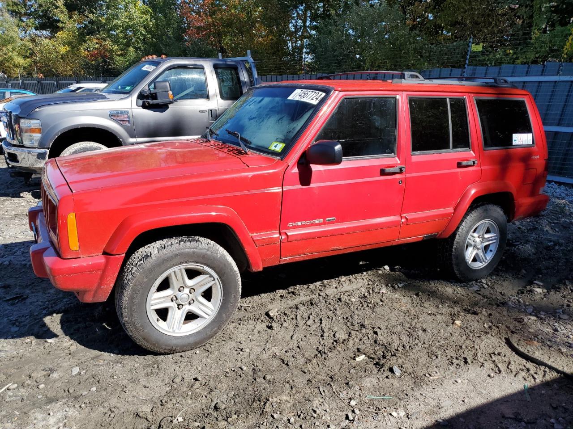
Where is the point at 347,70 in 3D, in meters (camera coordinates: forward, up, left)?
(14.65, 4.88, -2.07)

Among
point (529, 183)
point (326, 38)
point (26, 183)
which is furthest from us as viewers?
point (326, 38)

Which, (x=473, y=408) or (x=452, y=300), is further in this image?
(x=452, y=300)

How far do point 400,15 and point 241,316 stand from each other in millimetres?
14382

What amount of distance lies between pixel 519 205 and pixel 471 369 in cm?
214

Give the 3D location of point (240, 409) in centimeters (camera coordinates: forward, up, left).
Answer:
(261, -118, 28)

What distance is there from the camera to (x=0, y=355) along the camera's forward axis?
3049 millimetres

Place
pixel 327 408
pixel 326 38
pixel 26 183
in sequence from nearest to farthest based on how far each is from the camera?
pixel 327 408, pixel 26 183, pixel 326 38

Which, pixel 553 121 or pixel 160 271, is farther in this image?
pixel 553 121

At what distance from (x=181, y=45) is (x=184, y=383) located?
2550 centimetres

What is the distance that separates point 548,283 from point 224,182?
3.58 m

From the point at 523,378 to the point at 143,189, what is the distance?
2.91 metres

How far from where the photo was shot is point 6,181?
8242 mm

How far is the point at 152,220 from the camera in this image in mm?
2795

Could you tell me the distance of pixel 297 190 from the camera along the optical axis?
3.27m

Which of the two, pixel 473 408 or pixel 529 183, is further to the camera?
pixel 529 183

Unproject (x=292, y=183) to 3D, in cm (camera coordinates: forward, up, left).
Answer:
(325, 23, -5)

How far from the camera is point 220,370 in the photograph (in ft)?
9.77

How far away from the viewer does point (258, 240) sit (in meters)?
3.24

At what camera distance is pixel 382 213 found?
371 cm

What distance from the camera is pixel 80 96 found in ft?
21.4

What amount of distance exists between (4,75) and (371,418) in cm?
4394

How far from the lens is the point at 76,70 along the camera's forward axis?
33312mm
